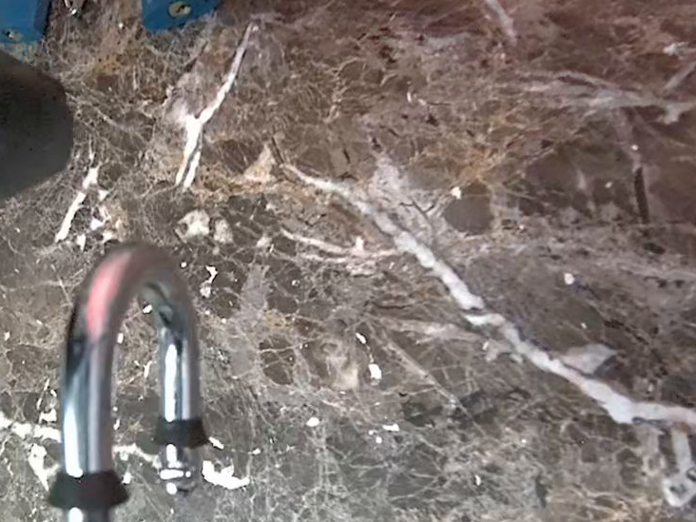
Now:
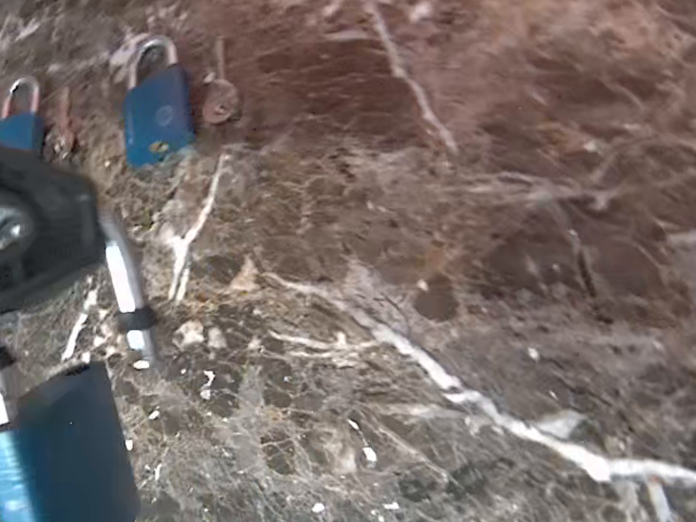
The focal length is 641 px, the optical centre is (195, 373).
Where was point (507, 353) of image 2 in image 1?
[539, 275]
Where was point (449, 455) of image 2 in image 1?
[460, 380]
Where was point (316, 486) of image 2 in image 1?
[313, 399]
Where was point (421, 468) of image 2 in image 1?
[428, 391]
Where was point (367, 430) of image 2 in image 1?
[375, 345]
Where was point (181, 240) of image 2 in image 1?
[194, 119]
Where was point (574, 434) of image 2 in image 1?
[601, 370]
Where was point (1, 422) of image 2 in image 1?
moved
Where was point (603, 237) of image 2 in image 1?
[668, 155]
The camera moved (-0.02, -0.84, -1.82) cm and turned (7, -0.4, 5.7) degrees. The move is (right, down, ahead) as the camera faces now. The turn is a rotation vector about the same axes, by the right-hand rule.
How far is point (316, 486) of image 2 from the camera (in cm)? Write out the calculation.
Same point in image 1: (313, 399)
Lens distortion: small, but non-square pixels can throw off triangulation
Estimated depth ≈ 25.9 cm
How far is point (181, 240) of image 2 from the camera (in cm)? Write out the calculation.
Same point in image 1: (194, 119)
Lens distortion: small, but non-square pixels can throw off triangulation
Estimated depth ≈ 31.4 cm
